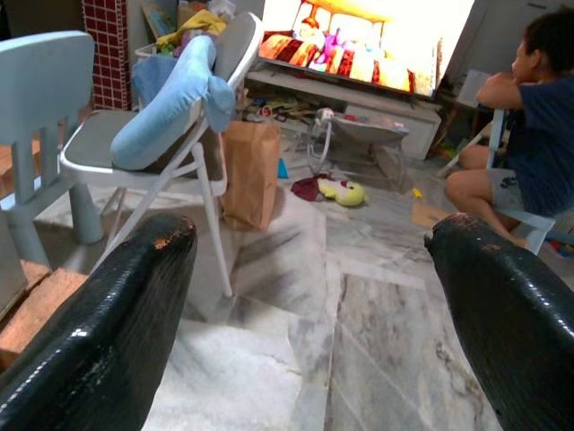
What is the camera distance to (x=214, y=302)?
108.7 centimetres

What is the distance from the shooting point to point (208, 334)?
995mm

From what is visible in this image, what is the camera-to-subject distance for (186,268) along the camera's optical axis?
0.091 m

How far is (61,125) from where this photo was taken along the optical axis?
3.011 ft

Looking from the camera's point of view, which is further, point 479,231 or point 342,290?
point 342,290

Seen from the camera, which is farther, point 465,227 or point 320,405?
point 320,405

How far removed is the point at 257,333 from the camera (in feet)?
3.371

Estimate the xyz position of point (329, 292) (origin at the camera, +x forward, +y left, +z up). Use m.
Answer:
(1.213, -0.142, -0.266)

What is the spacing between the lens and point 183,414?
815 millimetres

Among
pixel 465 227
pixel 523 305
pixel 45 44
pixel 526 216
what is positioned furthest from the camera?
pixel 526 216

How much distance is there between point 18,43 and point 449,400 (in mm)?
1301

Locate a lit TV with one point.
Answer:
[359,46]

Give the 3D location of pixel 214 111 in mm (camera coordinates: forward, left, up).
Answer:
(752, 150, 208)

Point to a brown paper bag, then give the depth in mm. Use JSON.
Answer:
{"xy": [252, 175], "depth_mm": 1298}

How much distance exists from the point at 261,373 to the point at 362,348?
0.311 m

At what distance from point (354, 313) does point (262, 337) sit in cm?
31.7

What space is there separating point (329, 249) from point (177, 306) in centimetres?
133.4

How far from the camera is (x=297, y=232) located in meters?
1.448

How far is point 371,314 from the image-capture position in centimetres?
116.7
